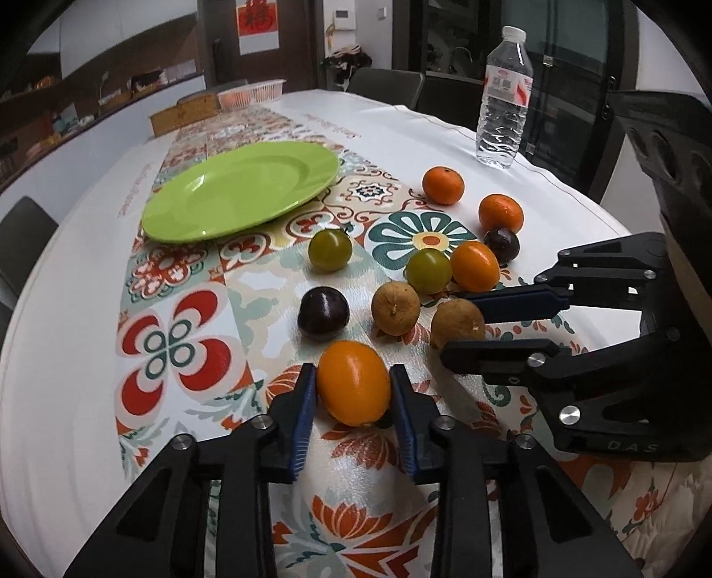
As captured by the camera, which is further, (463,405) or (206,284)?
(206,284)

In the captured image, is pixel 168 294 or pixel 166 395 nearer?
pixel 166 395

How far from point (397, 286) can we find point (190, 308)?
0.133 metres

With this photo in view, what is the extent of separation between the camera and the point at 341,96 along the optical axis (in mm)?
726

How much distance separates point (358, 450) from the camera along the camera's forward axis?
0.354ft

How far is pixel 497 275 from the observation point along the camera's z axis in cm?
15.1

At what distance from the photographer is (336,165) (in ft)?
0.795

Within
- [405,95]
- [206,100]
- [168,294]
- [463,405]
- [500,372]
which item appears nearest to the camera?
[500,372]

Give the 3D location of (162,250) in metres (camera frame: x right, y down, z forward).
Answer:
(-0.173, -0.046, 0.202)

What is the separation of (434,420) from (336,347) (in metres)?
0.051

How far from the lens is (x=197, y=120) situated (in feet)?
2.248

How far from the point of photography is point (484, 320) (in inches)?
5.29

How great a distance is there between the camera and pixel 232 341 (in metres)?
0.144

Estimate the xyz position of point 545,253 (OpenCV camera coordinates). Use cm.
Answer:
(17.0, -4.3, 19.5)

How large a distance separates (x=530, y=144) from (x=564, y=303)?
1391mm

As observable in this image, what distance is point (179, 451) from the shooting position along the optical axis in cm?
5.6

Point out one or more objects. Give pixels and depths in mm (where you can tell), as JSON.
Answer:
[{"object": "water bottle", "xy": [503, 92]}, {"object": "orange fruit", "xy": [353, 387], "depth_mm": 101}, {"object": "empty green plate", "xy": [243, 190], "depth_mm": 251}]

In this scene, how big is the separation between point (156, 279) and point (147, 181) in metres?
0.317
